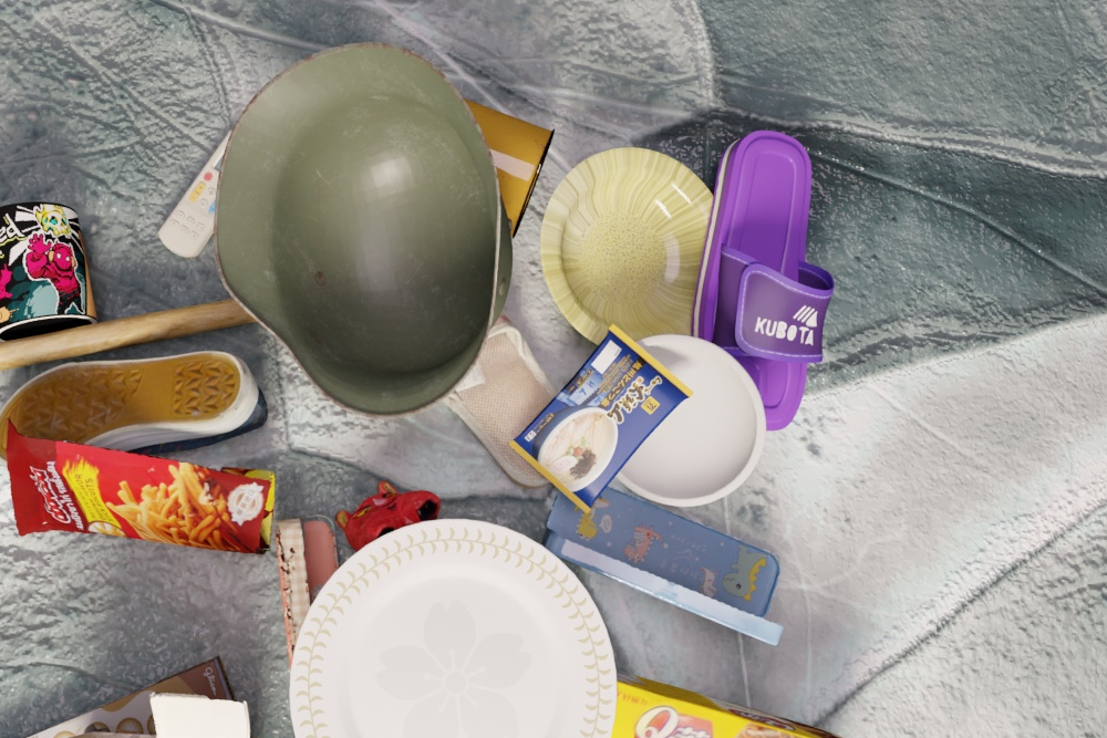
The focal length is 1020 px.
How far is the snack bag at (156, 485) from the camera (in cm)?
81.1
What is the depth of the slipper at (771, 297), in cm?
87.9
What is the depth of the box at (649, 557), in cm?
85.4
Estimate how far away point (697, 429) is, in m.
0.849
